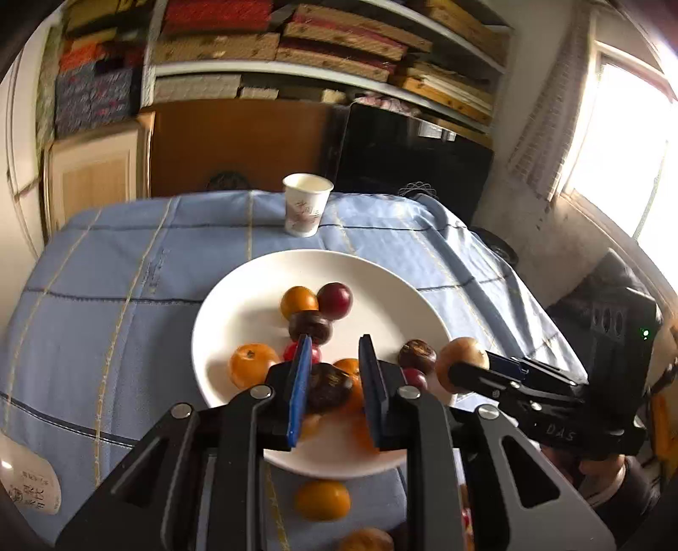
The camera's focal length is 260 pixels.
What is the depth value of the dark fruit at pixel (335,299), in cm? About 26.5 centimeters from the camera.
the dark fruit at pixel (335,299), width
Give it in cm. Around 3.6 centimeters across.
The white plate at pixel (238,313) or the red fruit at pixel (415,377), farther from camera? My answer is the white plate.
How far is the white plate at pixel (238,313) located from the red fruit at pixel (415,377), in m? 0.179 meters or so.
